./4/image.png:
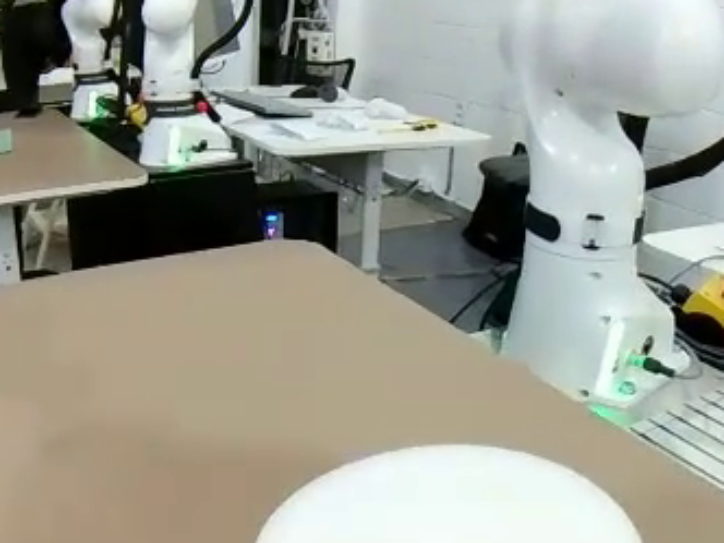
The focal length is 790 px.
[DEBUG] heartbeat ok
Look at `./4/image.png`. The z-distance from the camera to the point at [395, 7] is 13.8 ft.
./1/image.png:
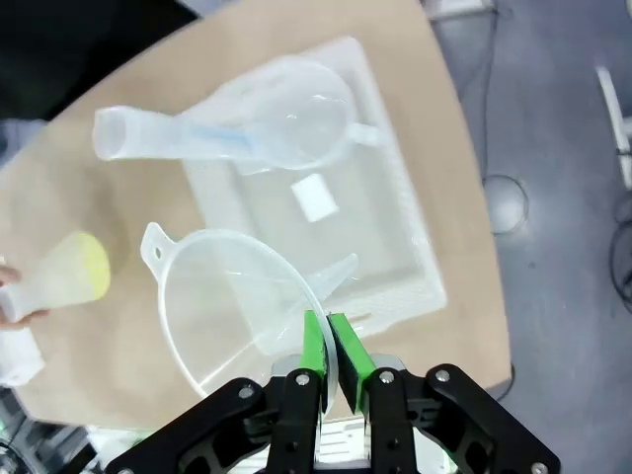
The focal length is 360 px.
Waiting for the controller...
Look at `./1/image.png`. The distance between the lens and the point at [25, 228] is 1.8 ft.
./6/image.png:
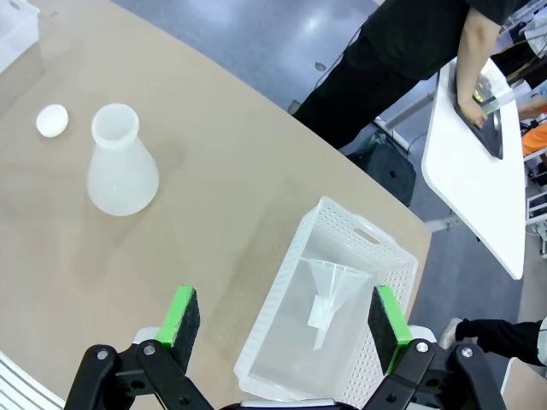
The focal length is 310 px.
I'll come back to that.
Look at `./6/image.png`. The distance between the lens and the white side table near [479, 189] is 2.5 ft.
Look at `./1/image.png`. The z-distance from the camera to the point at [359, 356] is 0.4 ft.
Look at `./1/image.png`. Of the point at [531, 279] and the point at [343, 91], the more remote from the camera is the point at [531, 279].
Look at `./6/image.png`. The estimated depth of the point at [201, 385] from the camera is 1.2 ft.
